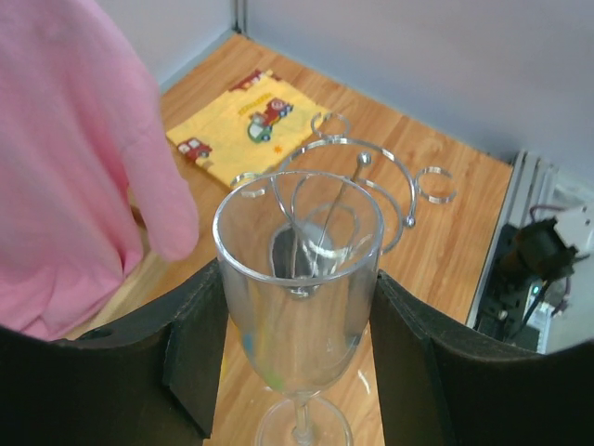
> Does pixel [190, 408] appear closer to the camera than pixel [378, 313] in this picture? Reply YES or NO.
YES
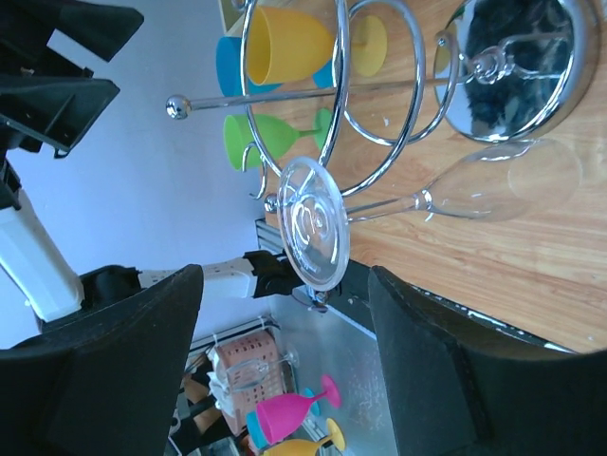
> Does pixel [487, 269] appear closer to the camera than pixel [174, 64] in this picture? Reply YES or NO.
YES
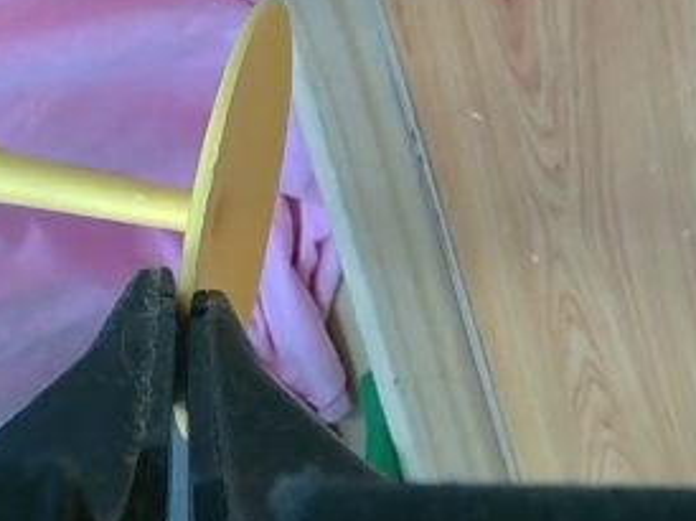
> Does pixel [229, 16] appear closer to the camera than pixel [151, 247] in this picture? Reply YES or NO.
YES
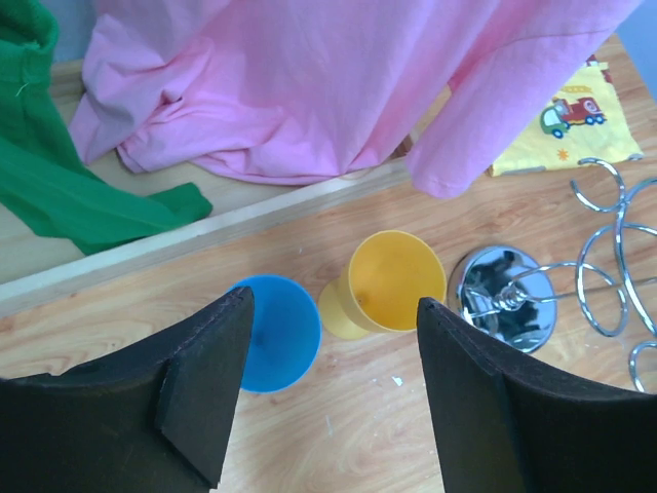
> Does pixel [154, 292] appear closer to the camera than pixel [429, 45] in this picture? Reply YES or NO.
NO
